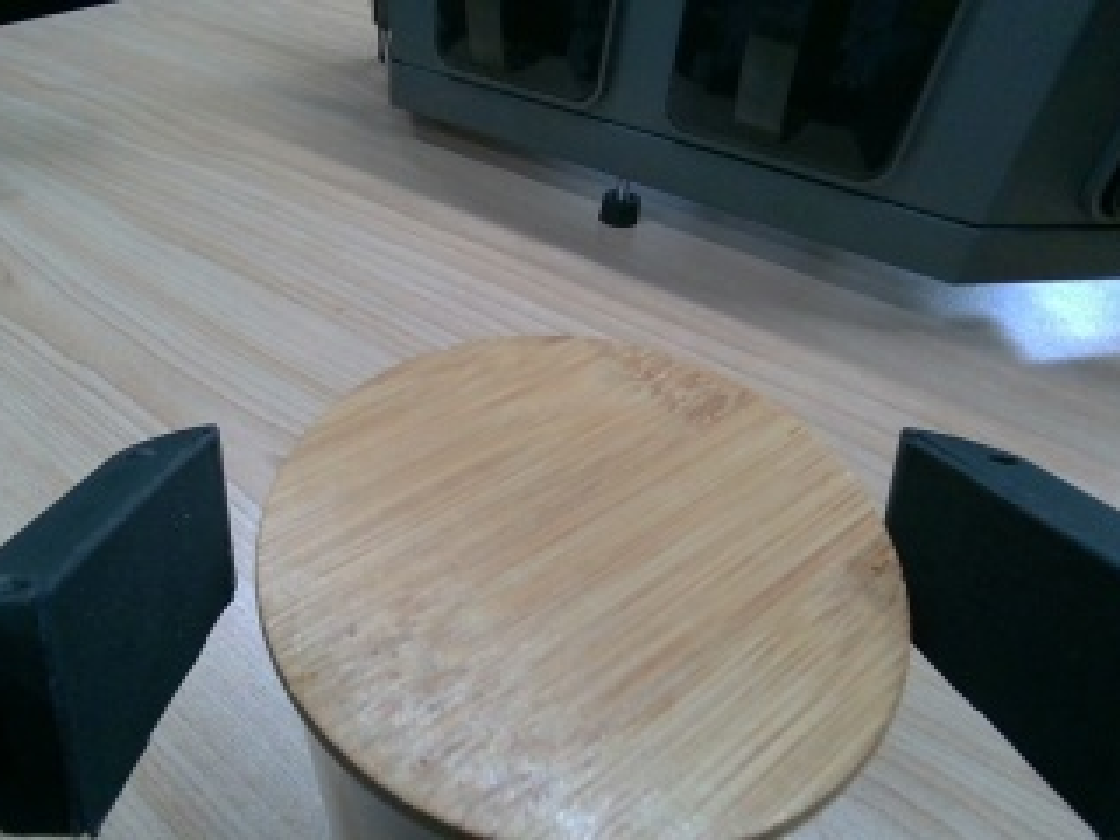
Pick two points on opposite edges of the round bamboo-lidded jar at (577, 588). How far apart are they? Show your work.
Actual size ~ 6.0 cm
Edge pixels: (260, 588), (904, 588)
Size in pixels = 904 - 260 = 644 px
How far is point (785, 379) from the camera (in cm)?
24.3
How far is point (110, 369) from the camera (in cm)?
23.4
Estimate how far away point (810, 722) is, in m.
0.067
